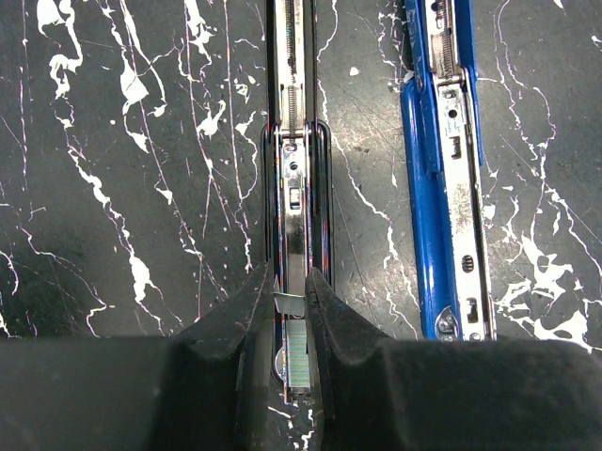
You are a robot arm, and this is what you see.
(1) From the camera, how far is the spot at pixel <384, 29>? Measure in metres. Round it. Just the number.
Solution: 0.19
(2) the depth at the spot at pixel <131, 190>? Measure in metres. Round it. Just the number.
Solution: 0.21
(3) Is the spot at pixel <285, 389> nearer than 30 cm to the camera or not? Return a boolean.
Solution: true
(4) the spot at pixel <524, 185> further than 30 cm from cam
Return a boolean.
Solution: false
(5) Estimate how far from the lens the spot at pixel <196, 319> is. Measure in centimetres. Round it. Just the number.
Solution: 22
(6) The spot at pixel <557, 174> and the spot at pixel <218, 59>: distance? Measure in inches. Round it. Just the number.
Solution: 7
